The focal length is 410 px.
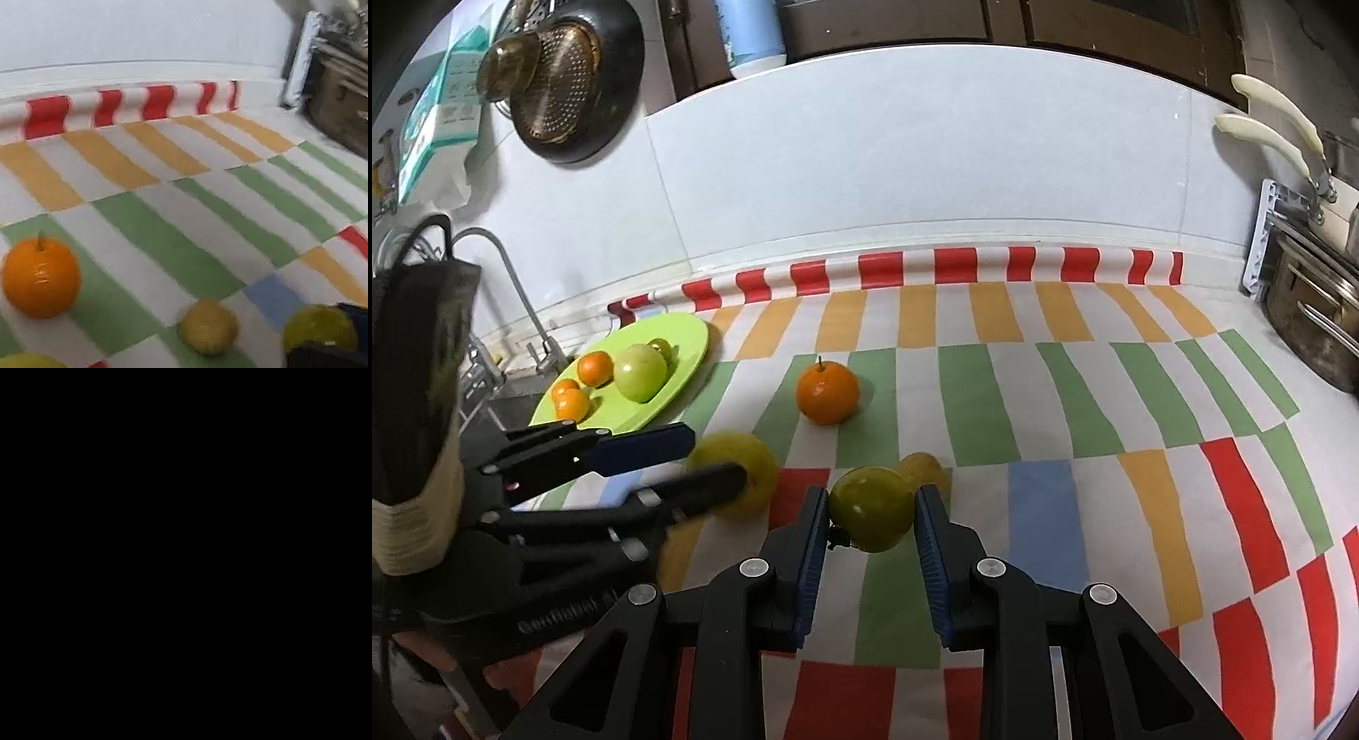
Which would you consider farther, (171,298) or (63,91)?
(63,91)

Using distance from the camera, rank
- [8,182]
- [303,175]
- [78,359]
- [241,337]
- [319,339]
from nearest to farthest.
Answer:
[319,339] < [78,359] < [241,337] < [8,182] < [303,175]

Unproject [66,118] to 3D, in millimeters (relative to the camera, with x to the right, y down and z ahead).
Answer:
(-104, -63, 368)

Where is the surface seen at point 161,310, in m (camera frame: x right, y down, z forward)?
(-0.011, 0.067, 0.212)

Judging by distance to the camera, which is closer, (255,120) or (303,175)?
(303,175)

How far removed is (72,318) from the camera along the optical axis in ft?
0.628

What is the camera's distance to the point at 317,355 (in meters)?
0.114

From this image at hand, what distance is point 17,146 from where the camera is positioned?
33.5 centimetres

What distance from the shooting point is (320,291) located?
0.878 feet

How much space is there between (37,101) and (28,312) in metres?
0.214

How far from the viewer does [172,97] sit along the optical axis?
45.6 centimetres

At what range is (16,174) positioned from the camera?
295 millimetres

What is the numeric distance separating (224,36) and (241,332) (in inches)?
15.67

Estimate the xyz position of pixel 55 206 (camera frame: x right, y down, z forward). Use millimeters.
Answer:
(-86, 14, 270)

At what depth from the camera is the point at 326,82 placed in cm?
57.3

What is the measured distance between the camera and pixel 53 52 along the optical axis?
0.354 metres

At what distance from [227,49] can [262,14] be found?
0.281 feet

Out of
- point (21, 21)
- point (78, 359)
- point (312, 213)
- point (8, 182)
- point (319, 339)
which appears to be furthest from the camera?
point (312, 213)

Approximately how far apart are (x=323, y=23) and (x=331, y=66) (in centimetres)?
8.3

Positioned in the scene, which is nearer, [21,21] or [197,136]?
[21,21]

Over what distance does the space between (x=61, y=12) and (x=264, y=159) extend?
0.242 meters

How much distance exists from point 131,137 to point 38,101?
0.097 metres

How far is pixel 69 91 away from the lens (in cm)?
36.4
